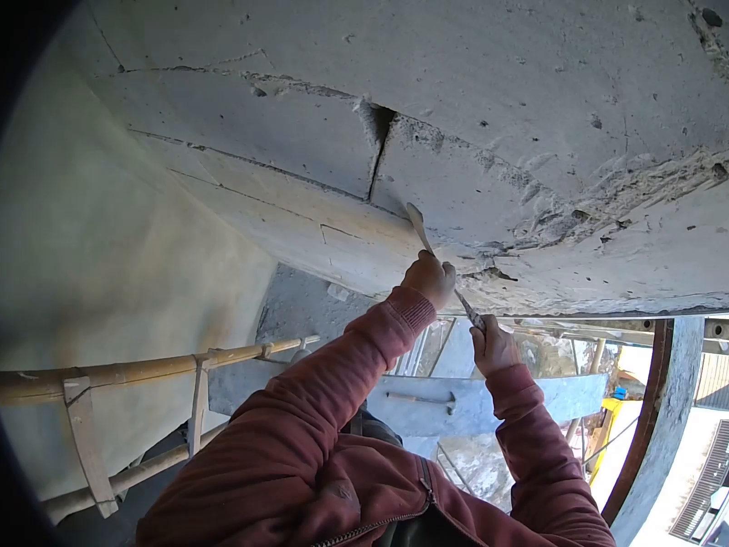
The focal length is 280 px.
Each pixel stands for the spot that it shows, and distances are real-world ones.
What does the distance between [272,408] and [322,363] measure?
0.082 meters

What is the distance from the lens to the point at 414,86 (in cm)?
16.4

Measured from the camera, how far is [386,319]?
33.3 cm

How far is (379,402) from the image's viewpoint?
1147mm

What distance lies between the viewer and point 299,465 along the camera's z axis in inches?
7.19

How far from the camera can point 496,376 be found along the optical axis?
370 millimetres

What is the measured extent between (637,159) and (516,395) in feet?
1.152

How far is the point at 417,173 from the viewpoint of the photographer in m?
0.279

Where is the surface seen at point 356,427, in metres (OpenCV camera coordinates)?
(-0.026, 0.325, 0.532)

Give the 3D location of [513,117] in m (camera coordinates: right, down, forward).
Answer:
(0.098, -0.109, 0.150)

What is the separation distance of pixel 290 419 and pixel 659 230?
0.389 m

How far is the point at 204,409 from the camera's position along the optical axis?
719 millimetres

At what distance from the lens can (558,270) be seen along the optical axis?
0.327 meters

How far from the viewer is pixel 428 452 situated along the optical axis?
1921 mm

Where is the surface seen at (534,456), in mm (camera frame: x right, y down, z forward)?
(222, 254, 270)

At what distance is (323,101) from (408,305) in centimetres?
24.8

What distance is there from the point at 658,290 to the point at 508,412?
0.284 meters

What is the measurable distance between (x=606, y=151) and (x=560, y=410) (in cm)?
182.2
